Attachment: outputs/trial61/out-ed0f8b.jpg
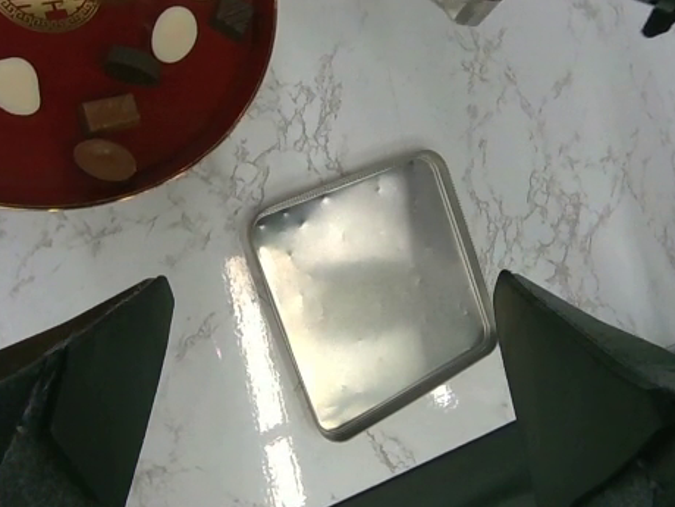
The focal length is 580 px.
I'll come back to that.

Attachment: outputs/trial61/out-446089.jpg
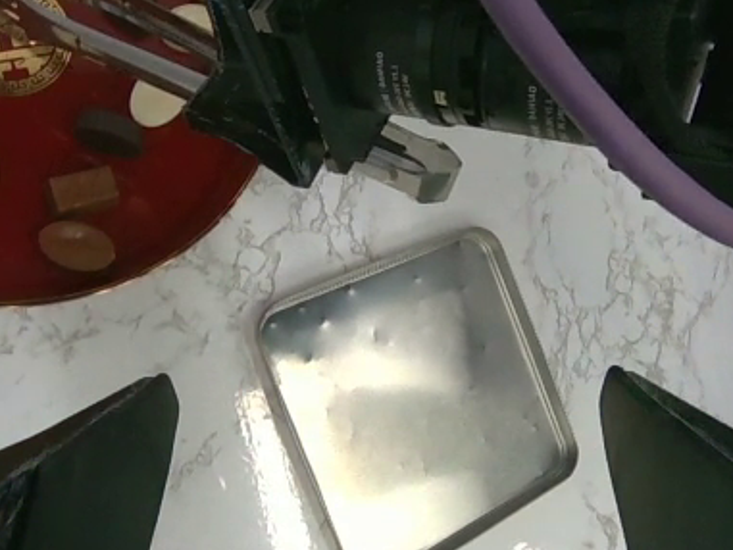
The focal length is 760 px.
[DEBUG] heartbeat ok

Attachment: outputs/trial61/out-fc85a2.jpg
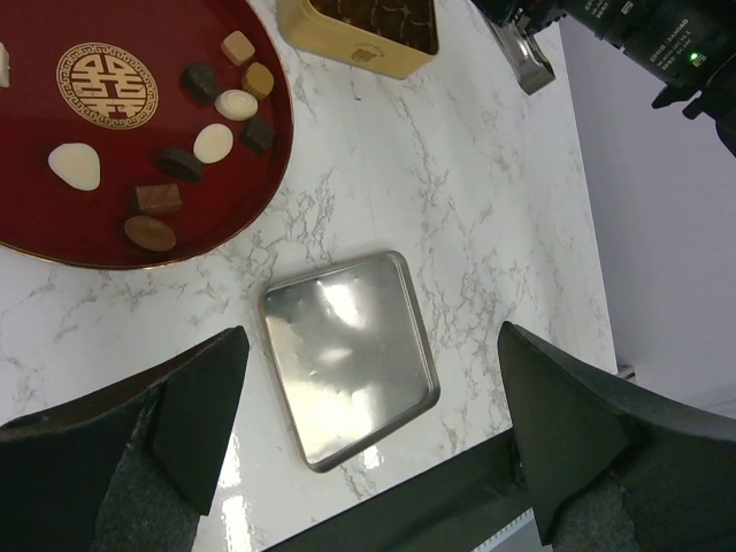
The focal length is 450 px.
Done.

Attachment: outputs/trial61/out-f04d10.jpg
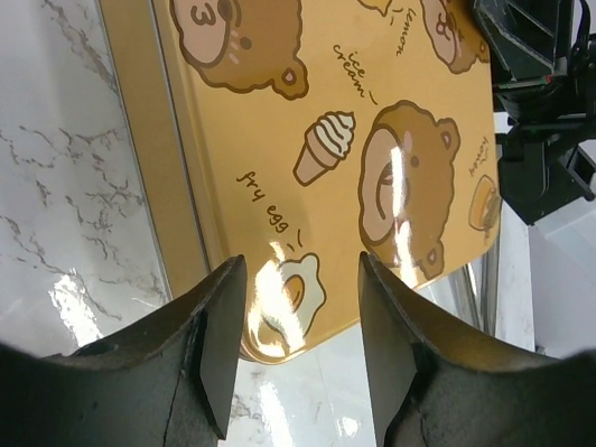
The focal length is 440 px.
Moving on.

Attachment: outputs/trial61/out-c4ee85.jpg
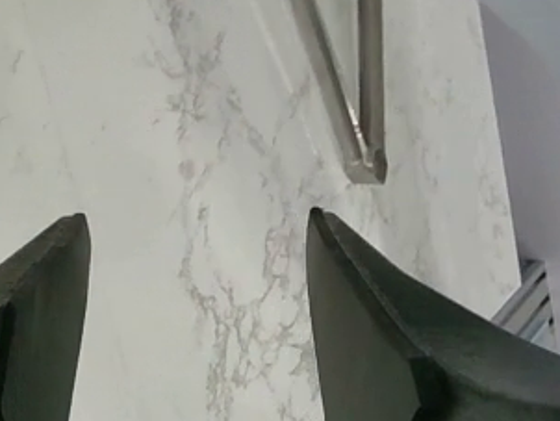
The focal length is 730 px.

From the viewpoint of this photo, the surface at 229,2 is 46.5 centimeters away.
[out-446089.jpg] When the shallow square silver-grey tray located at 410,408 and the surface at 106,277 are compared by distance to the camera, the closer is the surface at 106,277.
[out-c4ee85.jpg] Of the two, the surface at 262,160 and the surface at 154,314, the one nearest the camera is the surface at 154,314.
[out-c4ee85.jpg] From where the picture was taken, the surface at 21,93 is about 35.2 centimeters away.
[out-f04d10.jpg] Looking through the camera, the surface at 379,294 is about 10.7 centimeters away.
